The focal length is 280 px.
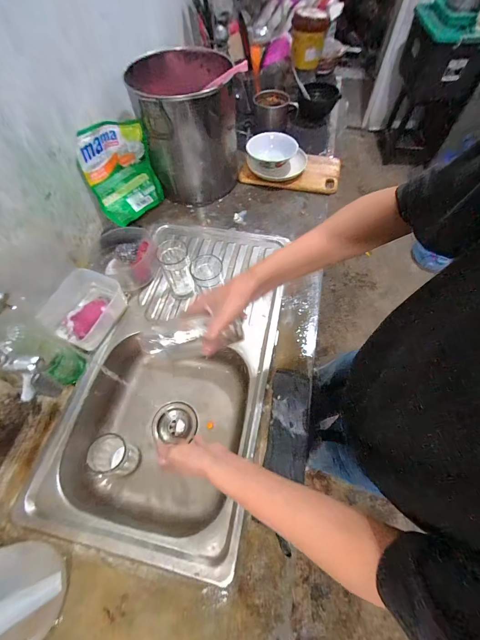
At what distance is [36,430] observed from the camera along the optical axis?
54.0 cm

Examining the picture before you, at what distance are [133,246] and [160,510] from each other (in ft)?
2.035

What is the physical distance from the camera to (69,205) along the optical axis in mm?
631

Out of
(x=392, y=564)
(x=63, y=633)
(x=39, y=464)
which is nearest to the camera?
(x=392, y=564)

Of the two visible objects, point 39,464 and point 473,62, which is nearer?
point 39,464

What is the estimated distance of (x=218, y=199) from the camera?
85.6cm

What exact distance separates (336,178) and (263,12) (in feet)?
3.390

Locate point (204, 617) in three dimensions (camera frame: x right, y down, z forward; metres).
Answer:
(-0.053, 0.447, 0.414)

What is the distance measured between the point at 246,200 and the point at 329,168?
300mm

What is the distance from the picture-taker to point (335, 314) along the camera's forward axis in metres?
1.629

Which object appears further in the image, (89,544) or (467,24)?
(467,24)

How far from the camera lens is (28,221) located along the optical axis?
1.815 ft

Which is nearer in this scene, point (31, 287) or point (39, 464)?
point (39, 464)

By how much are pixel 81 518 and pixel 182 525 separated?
0.181 meters

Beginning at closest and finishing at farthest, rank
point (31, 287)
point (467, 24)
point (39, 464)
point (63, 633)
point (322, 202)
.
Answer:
point (63, 633), point (39, 464), point (31, 287), point (322, 202), point (467, 24)

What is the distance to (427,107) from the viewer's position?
1946 mm

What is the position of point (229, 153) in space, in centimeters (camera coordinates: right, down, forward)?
(-3.4, -55.8, 92.2)

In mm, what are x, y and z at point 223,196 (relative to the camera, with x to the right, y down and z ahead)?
(-51, -387, 860)

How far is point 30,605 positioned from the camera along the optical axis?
11.75 inches

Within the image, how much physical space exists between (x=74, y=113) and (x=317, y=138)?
0.794m

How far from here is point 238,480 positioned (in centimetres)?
36.7

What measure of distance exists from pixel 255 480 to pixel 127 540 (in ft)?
0.898

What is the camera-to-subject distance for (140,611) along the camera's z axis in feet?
1.369
